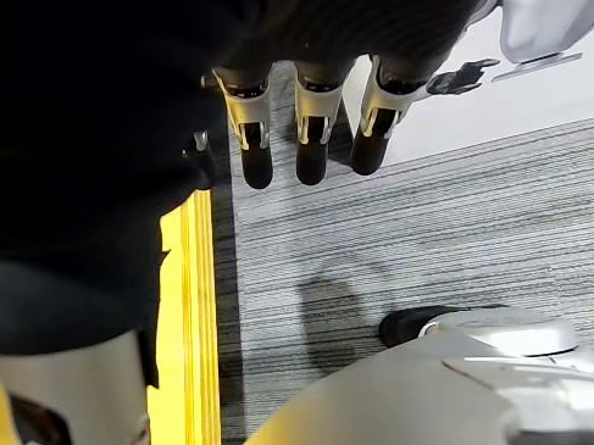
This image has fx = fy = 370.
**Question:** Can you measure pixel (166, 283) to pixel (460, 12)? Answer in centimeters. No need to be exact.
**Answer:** About 43 cm.

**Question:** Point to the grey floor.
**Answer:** (456, 237)

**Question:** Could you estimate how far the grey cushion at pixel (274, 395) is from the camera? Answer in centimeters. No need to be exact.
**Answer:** There isn't a grey cushion in this view.

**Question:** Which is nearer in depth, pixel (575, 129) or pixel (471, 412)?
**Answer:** Pixel (471, 412).

